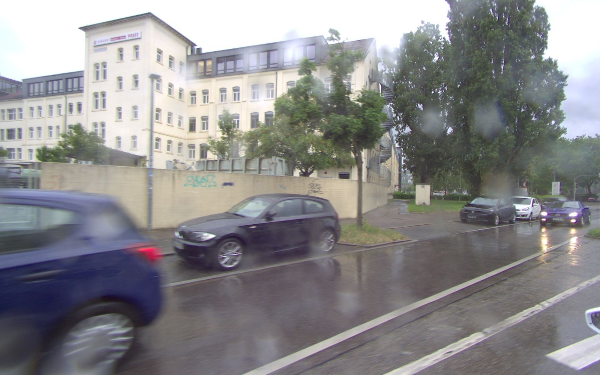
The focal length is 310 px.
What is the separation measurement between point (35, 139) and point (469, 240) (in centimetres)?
6920

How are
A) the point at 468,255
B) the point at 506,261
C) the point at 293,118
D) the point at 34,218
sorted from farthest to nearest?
the point at 468,255, the point at 293,118, the point at 506,261, the point at 34,218

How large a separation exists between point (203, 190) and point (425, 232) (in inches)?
319

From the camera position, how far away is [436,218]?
16.2m

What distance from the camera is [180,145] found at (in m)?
43.6

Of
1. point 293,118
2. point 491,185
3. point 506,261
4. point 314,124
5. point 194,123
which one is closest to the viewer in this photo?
point 506,261

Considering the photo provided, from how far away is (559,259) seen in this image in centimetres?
683

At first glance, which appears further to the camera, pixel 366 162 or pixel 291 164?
pixel 366 162

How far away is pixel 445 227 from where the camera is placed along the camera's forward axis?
1280cm

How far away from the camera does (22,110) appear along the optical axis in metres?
55.8

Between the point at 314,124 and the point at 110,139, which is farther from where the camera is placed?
the point at 110,139

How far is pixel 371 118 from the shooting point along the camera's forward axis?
31.3 ft

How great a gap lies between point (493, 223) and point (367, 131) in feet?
31.9

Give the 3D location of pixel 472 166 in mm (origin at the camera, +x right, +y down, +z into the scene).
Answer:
(20571, -2772, 37277)

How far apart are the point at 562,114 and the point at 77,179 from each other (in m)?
38.6

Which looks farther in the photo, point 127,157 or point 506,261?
point 127,157

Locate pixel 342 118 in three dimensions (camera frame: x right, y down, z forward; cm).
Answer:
(120, -205, 923)

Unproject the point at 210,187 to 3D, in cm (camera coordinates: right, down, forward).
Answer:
(-327, -9, 1095)

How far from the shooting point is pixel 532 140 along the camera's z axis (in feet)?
103

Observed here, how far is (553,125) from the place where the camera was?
1191 inches

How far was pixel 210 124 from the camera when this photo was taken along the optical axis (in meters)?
42.0

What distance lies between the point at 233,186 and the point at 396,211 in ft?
37.8

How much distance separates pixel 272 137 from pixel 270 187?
144 inches
